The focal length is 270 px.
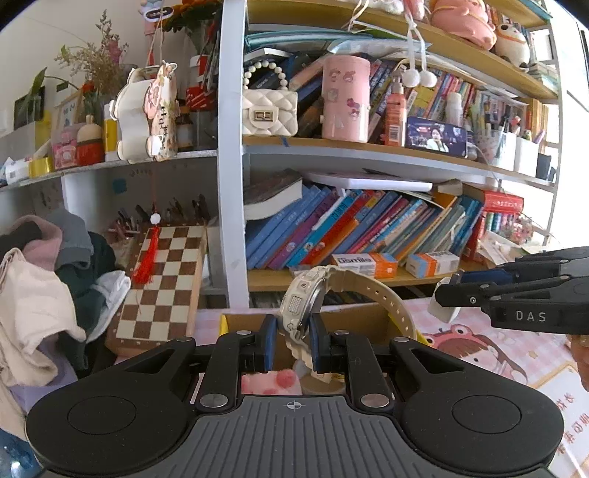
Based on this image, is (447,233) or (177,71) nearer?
(177,71)

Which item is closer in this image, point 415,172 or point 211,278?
point 211,278

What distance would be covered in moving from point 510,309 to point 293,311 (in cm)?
12.3

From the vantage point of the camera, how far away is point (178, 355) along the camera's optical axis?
8.0 centimetres

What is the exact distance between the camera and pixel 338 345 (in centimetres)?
9.9

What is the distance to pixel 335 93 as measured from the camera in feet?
1.368

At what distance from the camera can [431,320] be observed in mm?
512

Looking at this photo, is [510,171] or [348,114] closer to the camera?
[348,114]

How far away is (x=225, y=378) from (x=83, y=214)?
0.709 metres

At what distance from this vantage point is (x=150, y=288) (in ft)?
1.393

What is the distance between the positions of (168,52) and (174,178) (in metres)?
0.361

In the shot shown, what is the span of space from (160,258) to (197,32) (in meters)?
0.550

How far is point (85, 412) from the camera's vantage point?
4.4cm

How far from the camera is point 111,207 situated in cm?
67.4

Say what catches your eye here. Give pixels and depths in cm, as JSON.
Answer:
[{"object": "pink cartoon mat", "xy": [497, 346], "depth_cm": 41.6}, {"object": "open cardboard box", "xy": [243, 322], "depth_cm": 33.7}, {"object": "charger", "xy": [444, 309], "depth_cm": 18.1}, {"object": "cream wristwatch", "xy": [300, 305], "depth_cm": 14.6}, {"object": "chessboard", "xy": [166, 279], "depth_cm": 44.0}]

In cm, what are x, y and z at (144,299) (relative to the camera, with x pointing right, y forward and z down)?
(-25.4, 40.9, 7.7)

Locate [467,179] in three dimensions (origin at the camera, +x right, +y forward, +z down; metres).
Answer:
(0.570, 0.762, -0.247)

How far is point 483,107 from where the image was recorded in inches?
18.90
